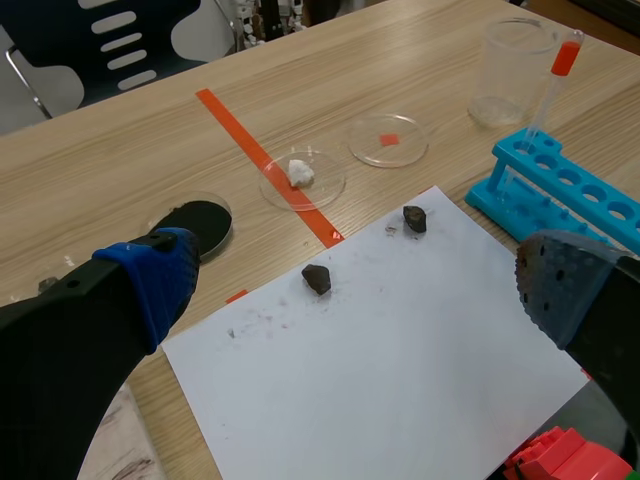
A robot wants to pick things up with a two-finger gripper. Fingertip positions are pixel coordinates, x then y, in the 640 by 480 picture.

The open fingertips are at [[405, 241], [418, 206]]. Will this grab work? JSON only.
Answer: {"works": true}

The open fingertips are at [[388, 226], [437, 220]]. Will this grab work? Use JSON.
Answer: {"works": true}

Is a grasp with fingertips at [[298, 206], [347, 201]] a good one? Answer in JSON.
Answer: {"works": false, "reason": "misses"}

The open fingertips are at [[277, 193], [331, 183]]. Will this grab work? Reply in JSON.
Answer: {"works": false, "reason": "slips"}

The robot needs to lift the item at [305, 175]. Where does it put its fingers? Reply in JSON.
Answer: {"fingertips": [[277, 178], [323, 173]]}

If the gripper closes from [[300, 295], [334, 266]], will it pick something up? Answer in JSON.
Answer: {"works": true}

